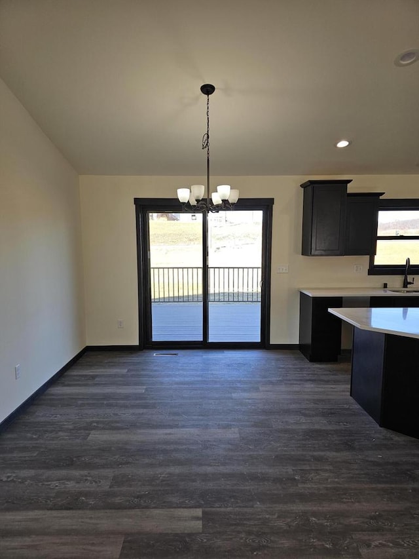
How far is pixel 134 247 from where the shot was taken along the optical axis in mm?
4148

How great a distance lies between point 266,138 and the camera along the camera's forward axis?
10.9ft

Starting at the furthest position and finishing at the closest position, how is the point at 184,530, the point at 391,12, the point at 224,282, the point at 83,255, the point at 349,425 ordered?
the point at 224,282 > the point at 83,255 > the point at 349,425 > the point at 391,12 > the point at 184,530

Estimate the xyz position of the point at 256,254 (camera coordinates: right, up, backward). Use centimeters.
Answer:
(70, 37, -431)

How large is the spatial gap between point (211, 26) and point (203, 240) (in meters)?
2.49

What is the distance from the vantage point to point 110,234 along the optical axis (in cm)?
412

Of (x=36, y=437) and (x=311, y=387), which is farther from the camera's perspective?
(x=311, y=387)

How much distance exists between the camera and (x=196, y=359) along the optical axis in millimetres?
3957

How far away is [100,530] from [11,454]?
1.07m

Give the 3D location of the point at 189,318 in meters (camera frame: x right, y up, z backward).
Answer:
(-0.36, -0.70, -5.20)

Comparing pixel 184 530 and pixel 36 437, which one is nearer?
pixel 184 530

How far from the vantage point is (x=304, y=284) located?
4.26 meters

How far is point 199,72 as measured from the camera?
8.04 feet

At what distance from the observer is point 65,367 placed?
141 inches

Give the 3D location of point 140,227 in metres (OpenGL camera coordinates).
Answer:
(-0.99, 0.75, -4.13)

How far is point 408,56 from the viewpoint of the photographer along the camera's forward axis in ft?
7.58

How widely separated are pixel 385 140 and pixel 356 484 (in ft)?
11.4

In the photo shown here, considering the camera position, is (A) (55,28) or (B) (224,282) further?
(B) (224,282)

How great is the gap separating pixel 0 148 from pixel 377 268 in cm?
467

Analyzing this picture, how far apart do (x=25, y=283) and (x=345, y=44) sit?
3.42 m

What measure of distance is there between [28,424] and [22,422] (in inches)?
2.9

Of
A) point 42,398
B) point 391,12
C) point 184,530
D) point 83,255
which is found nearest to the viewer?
point 184,530

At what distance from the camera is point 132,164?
3799 millimetres
